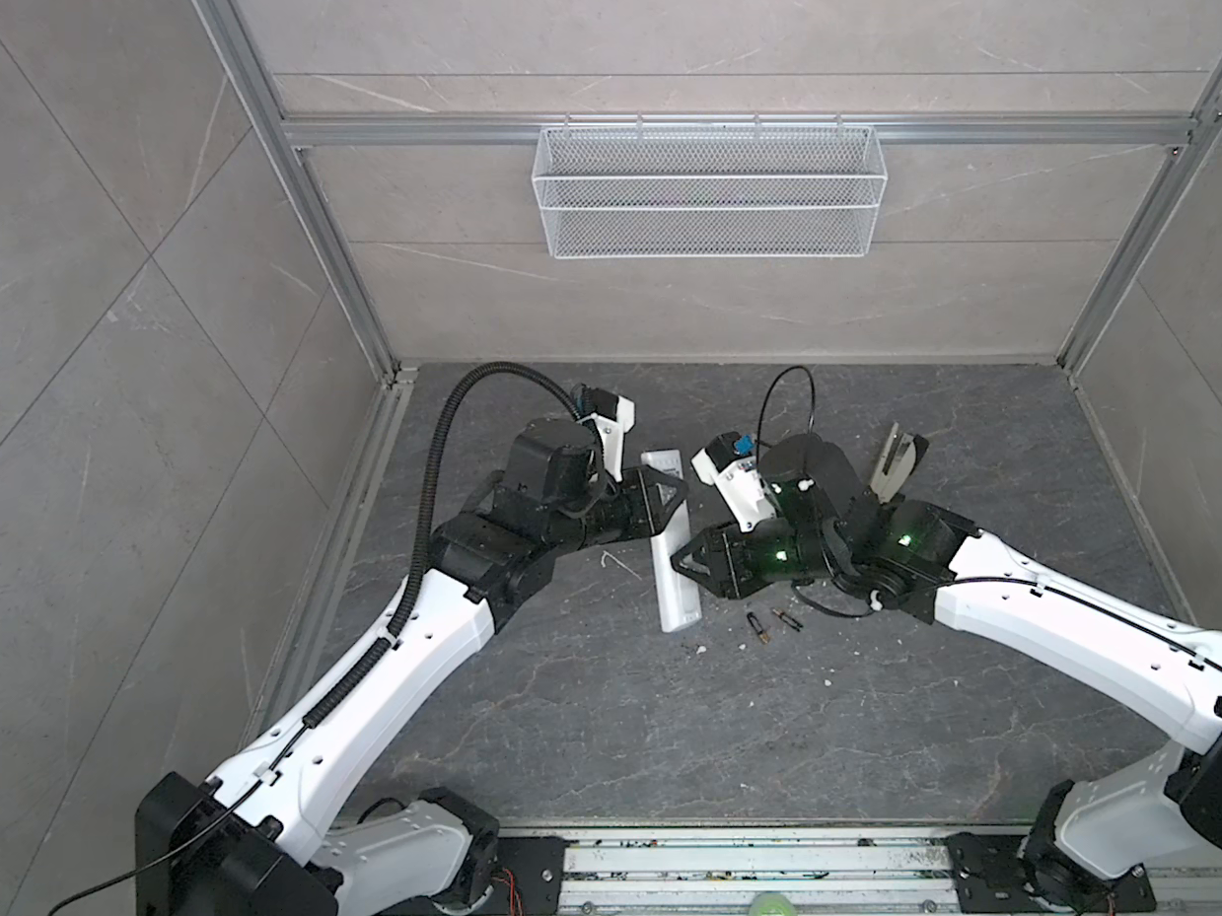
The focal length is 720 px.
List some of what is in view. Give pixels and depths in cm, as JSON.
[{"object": "small white bent wire", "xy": [606, 553], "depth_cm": 99.9}, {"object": "aluminium mounting rail", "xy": [670, 881], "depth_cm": 76.0}]
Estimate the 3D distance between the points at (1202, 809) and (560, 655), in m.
0.67
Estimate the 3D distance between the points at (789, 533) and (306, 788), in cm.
38.8
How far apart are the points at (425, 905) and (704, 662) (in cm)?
38.3
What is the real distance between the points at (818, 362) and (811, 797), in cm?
68.5
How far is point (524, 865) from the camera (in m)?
0.75
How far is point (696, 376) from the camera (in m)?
1.22
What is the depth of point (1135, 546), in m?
1.01
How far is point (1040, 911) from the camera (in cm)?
72.5
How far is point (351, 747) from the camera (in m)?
0.43
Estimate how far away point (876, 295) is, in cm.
115.9
